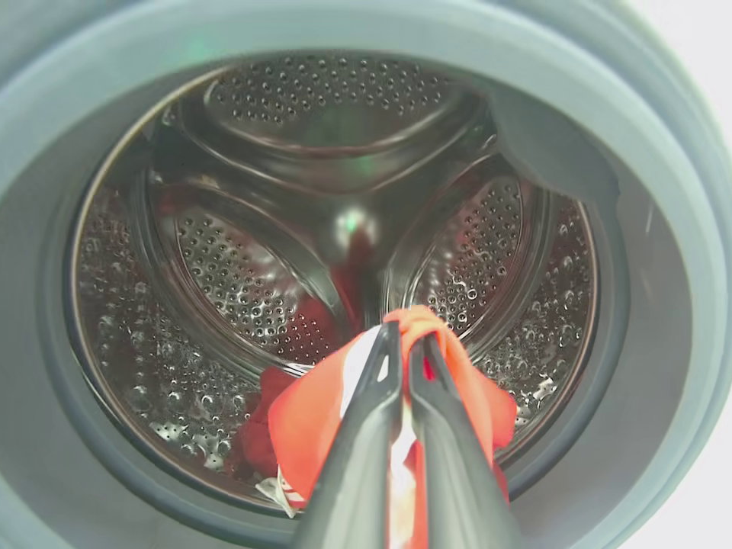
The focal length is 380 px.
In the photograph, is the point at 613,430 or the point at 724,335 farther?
the point at 613,430

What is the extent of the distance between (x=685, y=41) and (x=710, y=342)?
95 millimetres

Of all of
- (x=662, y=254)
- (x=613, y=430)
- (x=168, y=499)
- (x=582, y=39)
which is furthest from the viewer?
(x=168, y=499)

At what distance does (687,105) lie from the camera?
8.1 cm

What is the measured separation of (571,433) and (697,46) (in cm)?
16.5

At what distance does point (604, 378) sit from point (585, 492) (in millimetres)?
53

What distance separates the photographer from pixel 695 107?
8.1cm

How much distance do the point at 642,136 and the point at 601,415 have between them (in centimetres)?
12.7

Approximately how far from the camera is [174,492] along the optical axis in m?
0.23

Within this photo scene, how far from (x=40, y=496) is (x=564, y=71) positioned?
0.821ft

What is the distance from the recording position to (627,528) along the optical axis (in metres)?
0.15

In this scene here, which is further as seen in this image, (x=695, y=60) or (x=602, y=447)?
(x=602, y=447)

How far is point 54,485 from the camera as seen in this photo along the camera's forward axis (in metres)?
0.18

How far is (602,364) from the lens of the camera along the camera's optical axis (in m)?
0.16

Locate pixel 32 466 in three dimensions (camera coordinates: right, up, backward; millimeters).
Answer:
(-146, -84, -170)

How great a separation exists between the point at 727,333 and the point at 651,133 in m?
0.08

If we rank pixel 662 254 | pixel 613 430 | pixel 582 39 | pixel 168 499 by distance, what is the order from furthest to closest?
1. pixel 168 499
2. pixel 613 430
3. pixel 662 254
4. pixel 582 39

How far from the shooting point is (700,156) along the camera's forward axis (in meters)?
0.09

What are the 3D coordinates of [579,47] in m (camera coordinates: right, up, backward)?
(0.048, 0.051, -0.078)

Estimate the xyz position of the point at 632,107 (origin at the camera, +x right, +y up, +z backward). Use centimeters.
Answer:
(6.5, 4.0, -8.3)

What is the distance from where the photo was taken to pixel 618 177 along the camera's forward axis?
0.361ft

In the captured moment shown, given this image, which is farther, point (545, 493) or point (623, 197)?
point (545, 493)

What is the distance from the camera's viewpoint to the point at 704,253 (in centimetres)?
9.9
